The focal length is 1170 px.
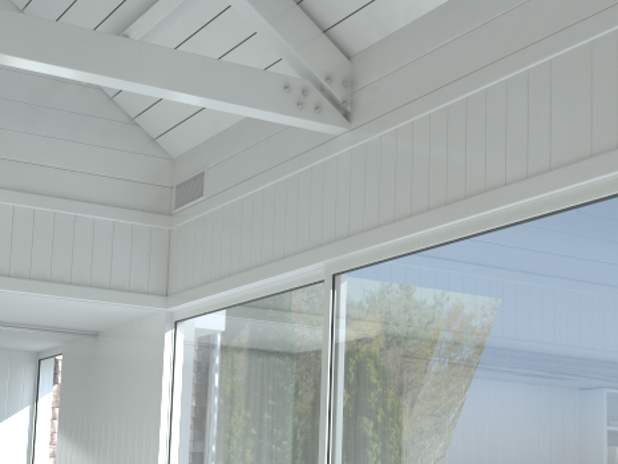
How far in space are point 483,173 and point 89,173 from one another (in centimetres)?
351

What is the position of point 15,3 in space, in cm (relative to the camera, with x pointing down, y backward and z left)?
(-148, -775, 191)

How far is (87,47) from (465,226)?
6.28 ft

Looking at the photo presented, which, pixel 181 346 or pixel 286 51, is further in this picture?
pixel 181 346

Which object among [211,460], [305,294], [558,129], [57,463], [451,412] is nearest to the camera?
[558,129]

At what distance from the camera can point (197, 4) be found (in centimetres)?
663

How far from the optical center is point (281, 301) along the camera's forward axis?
6670 millimetres

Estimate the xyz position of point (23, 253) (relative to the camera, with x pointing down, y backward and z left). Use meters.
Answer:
(0.14, -7.49, 1.83)

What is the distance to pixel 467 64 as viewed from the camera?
5.31 meters

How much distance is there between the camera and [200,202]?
25.1 ft

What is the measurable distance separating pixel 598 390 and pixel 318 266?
7.24ft

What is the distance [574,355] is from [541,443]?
0.38 metres

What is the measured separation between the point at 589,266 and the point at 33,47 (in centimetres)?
263

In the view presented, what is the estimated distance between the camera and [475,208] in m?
5.09

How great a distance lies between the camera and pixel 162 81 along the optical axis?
5.62m

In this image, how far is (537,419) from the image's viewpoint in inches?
181

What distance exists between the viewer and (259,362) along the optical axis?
679 centimetres

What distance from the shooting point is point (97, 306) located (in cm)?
781

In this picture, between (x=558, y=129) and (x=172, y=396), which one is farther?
(x=172, y=396)

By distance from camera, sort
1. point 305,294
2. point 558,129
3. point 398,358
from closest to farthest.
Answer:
point 558,129, point 398,358, point 305,294

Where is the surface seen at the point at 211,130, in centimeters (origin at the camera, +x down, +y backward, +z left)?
(-64, -758, 62)

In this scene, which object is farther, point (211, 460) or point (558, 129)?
point (211, 460)

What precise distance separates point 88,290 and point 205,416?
1.16 meters
